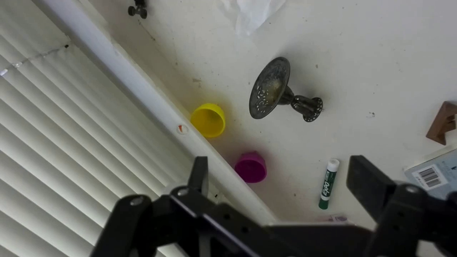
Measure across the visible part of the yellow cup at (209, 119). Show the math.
Real size: about 6.1 cm
Opposite edges: (197, 107), (222, 132)
Size in pixels = sqrt((222 - 197)^2 + (132 - 107)^2) = 35 px
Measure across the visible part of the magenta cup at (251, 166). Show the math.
Real size: about 6.3 cm
Opposite edges: (240, 155), (263, 179)
Size in pixels = sqrt((263 - 240)^2 + (179 - 155)^2) = 33 px
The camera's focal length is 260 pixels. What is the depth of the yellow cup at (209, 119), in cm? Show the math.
Depth = focal length * real size / size in pixels = 260 * 6.1 / 35 = 45.3 cm
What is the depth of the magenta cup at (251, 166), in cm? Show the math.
Depth = focal length * real size / size in pixels = 260 * 6.3 / 33 = 49.6 cm
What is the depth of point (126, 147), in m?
0.362
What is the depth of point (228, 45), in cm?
39.9
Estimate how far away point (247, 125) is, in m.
0.470
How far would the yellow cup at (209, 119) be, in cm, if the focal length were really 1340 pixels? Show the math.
Depth = focal length * real size / size in pixels = 1340 * 6.1 / 35 = 233.5 cm
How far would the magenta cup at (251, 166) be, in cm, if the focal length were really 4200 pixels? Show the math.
Depth = focal length * real size / size in pixels = 4200 * 6.3 / 33 = 801.8 cm
